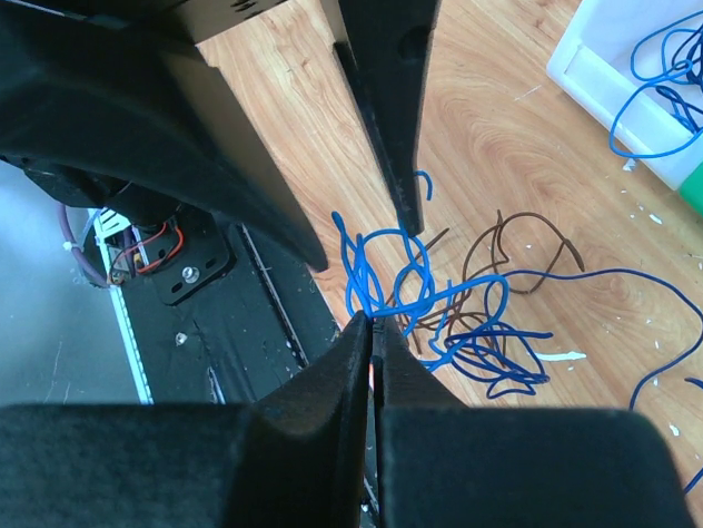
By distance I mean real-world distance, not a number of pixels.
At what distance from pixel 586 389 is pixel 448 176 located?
173 mm

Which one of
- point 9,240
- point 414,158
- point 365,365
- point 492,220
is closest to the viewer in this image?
point 365,365

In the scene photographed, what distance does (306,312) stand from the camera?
380mm

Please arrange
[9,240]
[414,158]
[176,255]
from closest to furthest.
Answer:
[414,158], [176,255], [9,240]

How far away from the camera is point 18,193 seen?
54.8cm

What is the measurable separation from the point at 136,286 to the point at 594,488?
17.58 inches

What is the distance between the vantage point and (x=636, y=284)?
0.900 ft

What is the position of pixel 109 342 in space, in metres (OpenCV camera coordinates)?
(-0.203, 0.066, 0.422)

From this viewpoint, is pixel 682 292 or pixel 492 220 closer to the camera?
pixel 682 292

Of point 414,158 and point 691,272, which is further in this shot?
point 691,272

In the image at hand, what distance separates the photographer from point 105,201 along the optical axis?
0.37 m

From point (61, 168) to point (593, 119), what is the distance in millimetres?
357

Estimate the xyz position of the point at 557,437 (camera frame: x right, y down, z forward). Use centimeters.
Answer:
(1.4, 1.2, 3.1)

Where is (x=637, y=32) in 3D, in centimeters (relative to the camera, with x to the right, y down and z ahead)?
(20.2, -16.3, 31.6)

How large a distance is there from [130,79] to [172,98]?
0.01m

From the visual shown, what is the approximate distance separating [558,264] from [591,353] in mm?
59

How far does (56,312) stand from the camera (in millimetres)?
459

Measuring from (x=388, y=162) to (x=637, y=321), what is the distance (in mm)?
222

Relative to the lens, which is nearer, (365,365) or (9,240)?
(365,365)

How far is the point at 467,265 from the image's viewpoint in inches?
12.63

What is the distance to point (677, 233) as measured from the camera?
0.27m

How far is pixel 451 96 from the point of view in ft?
1.22

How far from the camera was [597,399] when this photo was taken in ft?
0.86
